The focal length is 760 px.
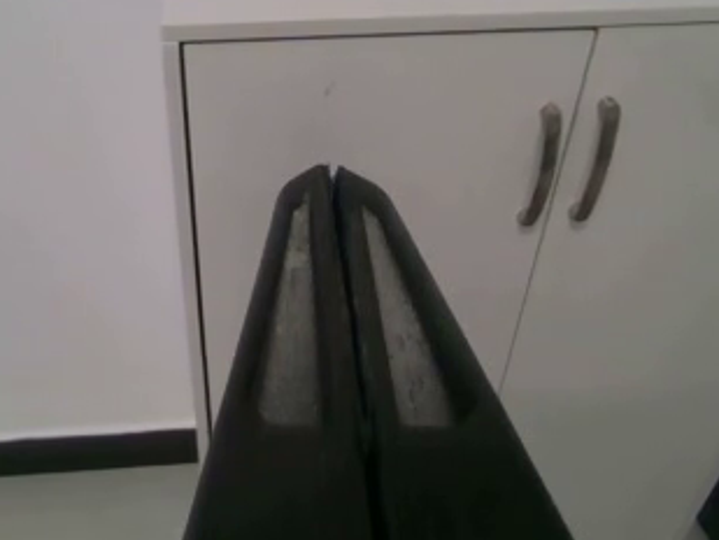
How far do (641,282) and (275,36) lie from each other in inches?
12.73

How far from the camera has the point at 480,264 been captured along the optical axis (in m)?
0.517

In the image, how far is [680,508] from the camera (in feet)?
2.546

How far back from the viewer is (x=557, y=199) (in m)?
0.494

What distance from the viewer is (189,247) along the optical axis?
1.457ft

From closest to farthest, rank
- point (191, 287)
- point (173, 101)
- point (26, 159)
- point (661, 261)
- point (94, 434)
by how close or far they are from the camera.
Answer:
1. point (173, 101)
2. point (191, 287)
3. point (661, 261)
4. point (26, 159)
5. point (94, 434)

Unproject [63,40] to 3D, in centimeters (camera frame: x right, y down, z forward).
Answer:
(-24.8, -19.2, 61.0)

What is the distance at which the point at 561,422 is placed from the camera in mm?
656

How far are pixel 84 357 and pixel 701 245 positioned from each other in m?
0.627

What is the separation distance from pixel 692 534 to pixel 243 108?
865 millimetres

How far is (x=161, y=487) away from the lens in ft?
3.112

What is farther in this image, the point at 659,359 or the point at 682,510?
the point at 682,510

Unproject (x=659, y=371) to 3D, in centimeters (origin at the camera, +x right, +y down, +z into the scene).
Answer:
(22.9, 7.7, 63.1)

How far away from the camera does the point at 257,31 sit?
0.373 metres

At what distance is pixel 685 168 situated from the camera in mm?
500

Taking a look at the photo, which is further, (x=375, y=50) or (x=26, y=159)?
(x=26, y=159)

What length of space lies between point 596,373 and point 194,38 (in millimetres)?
410

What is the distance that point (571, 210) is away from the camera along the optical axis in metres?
0.501

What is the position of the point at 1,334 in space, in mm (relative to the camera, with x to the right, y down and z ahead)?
(-391, 70, 800)

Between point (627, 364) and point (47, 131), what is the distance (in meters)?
0.522

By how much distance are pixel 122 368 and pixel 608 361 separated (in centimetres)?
53.0

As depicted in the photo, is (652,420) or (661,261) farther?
(652,420)

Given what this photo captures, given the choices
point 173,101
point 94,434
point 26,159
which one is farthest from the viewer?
point 94,434
